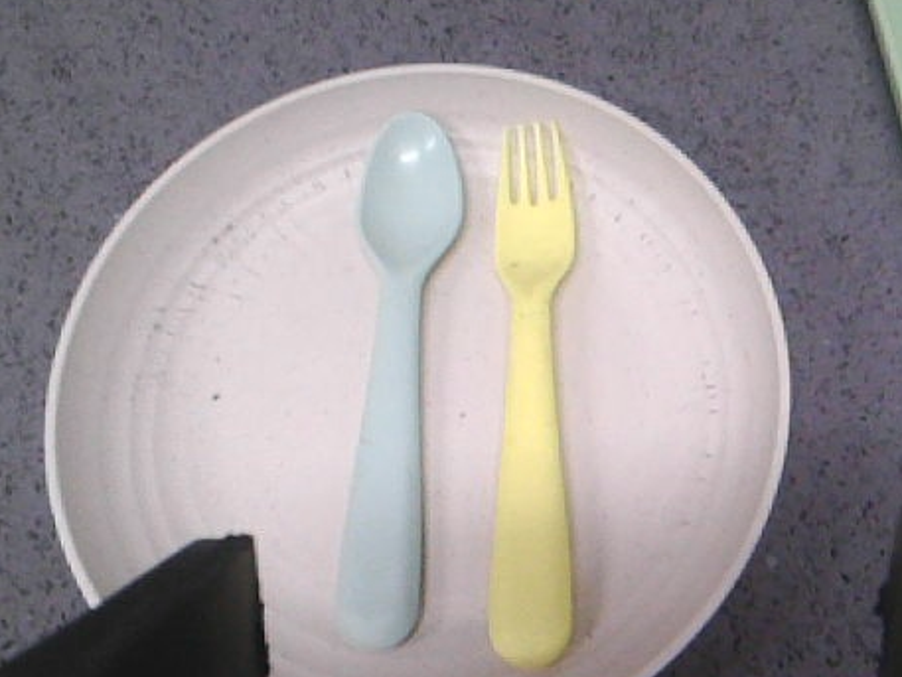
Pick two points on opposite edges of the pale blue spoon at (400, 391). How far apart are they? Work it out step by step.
True size: about 16.3 cm
Edge pixels: (384, 645), (418, 113)
Size in the image = sqrt((418 - 384)^2 + (645 - 113)^2) = 533 px
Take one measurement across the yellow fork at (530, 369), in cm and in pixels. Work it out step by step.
True size: about 16.6 cm
Edge pixels: (529, 668), (532, 125)
Size in the image = sqrt((532 - 529)^2 + (668 - 125)^2) = 543 px
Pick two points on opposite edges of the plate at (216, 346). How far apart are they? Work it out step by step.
True size: about 19.9 cm
Edge pixels: (158, 180), (688, 641)
Size in the image = sqrt((688 - 158)^2 + (641 - 180)^2) = 702 px
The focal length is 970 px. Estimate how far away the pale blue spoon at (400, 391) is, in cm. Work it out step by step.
Distance = focal length * true size / size in the image = 970 * 16.3 / 533 = 29.7 cm
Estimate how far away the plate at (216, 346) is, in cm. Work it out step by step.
Distance = focal length * true size / size in the image = 970 * 19.9 / 702 = 27.5 cm
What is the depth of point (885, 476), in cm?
28.2
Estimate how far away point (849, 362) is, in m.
0.29
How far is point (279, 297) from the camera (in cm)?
30.5
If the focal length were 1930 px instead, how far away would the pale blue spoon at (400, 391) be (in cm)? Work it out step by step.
Distance = focal length * true size / size in the image = 1930 * 16.3 / 533 = 59.0 cm
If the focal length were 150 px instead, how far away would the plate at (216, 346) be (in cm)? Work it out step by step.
Distance = focal length * true size / size in the image = 150 * 19.9 / 702 = 4.3 cm
